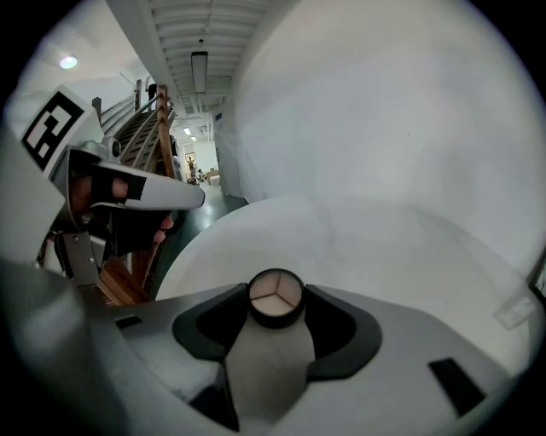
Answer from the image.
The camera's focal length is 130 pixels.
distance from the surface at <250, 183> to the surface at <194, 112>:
3.0m.
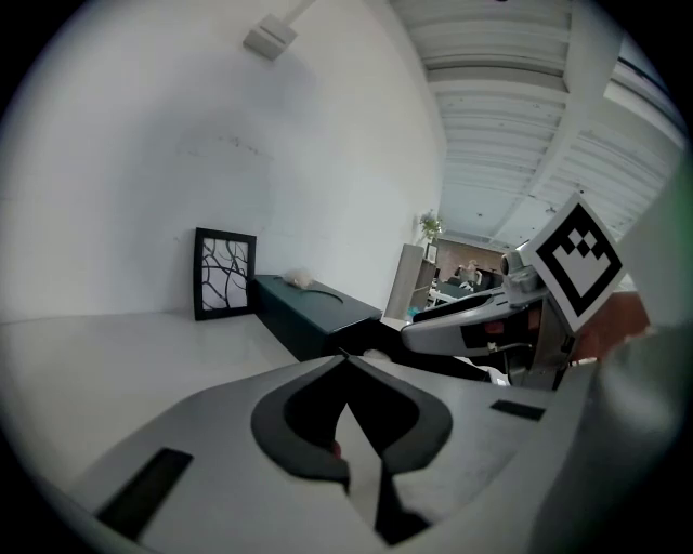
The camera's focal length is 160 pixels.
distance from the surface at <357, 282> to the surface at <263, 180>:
0.5m.
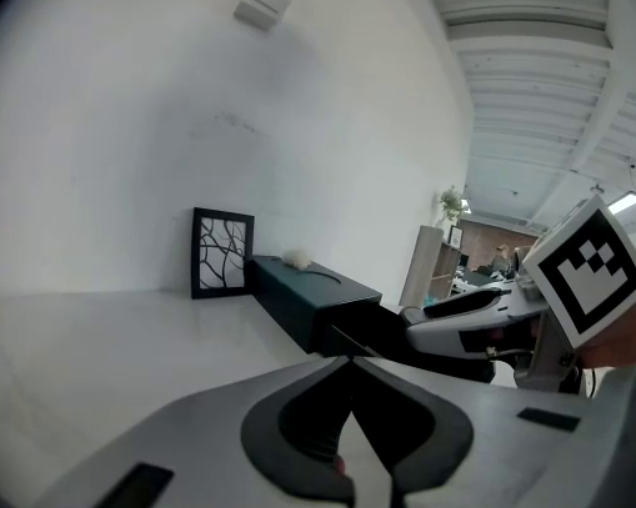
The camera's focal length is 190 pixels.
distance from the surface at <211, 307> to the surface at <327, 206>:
0.4m.
